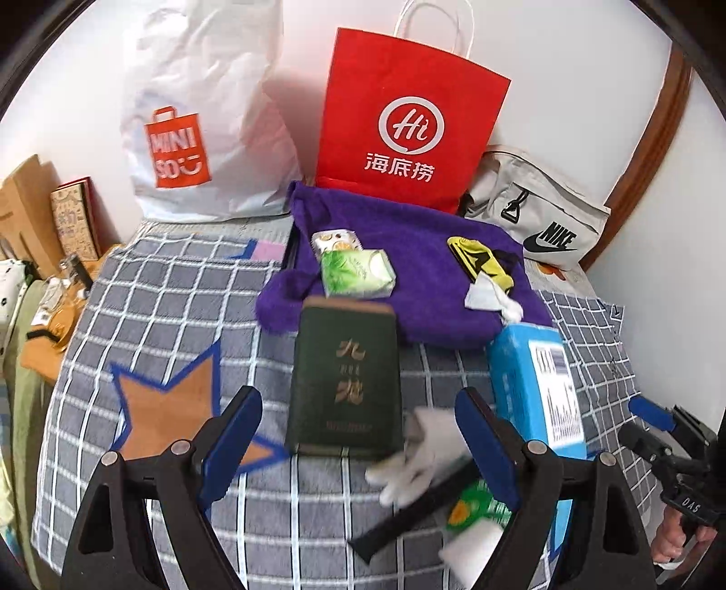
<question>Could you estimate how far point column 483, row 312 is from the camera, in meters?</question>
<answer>The depth is 0.314 m.</answer>
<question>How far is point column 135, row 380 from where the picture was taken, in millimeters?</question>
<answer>Estimated at 200 mm.</answer>
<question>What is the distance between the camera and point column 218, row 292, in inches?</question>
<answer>The camera is 10.9 in from point column 218, row 292.</answer>
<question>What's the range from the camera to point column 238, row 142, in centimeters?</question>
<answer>Roughly 23.0 cm.</answer>
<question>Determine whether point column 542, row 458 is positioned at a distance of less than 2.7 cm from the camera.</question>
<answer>Nope.</answer>
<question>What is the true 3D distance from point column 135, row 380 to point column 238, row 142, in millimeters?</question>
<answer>approx 260 mm</answer>
